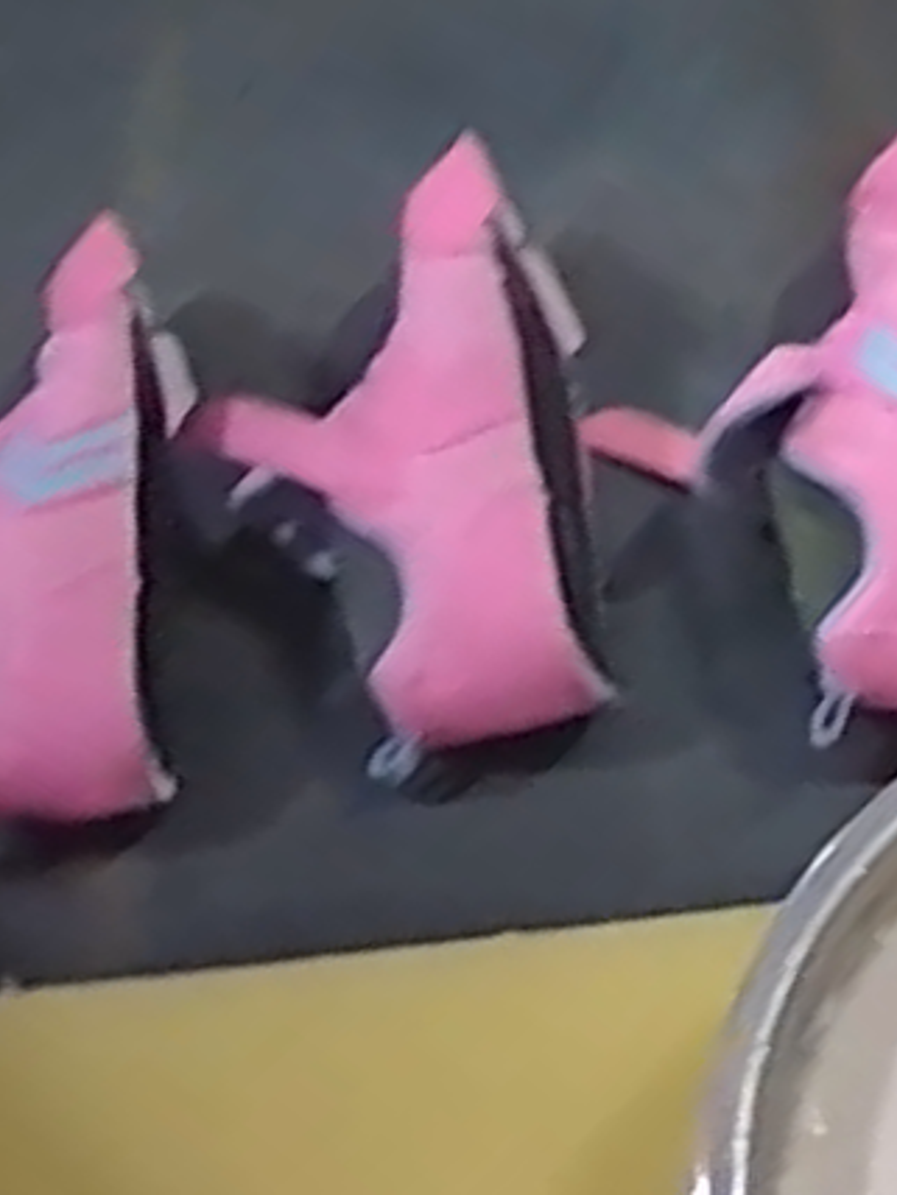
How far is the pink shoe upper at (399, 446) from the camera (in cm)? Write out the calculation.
Edges: (471, 132), (415, 789)
Real size ≈ 26.5 cm
Apparent size = sqrt((471 - 415)^2 + (789 - 132)^2) = 659 px
Focal length ≈ 1900 px
Depth = focal length * real size / apparent size = 1900 * 26.5 / 659 = 76.4 cm
